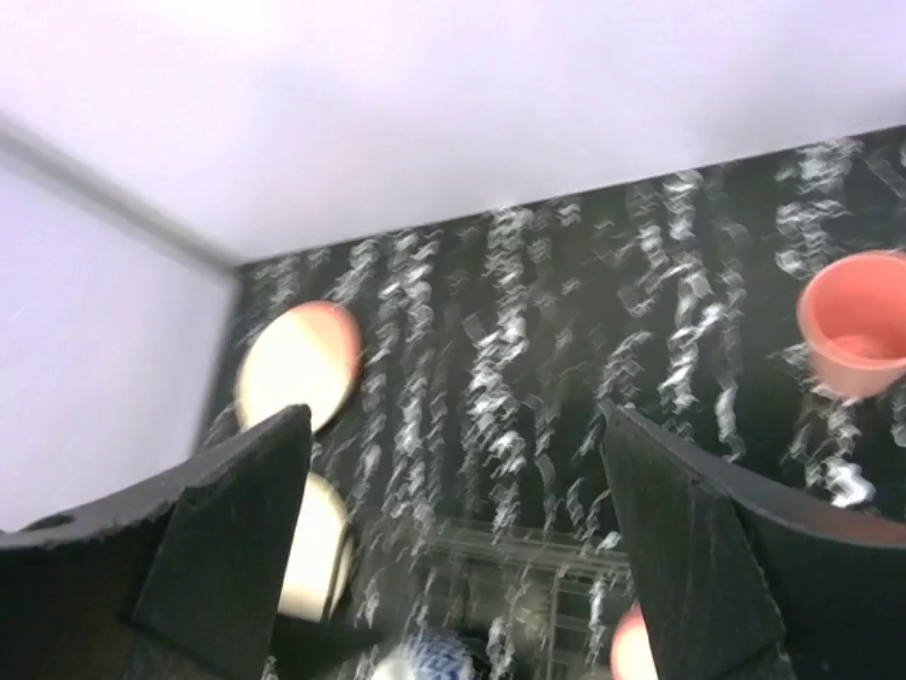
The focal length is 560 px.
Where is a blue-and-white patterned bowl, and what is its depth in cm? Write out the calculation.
Position in the image: (429, 655)
Edge pixels: (388, 655), (470, 655)
Span in pixels = 470 - 388 = 82 px
Physical span ≈ 7.6 cm
Distance = focal length * physical span / span in pixels = 560 * 7.6 / 82 = 51.9 cm
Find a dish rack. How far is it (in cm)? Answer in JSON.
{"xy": [535, 601], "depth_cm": 54.3}
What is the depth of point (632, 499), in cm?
12.3
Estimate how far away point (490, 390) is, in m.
0.650
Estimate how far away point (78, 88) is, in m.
0.598
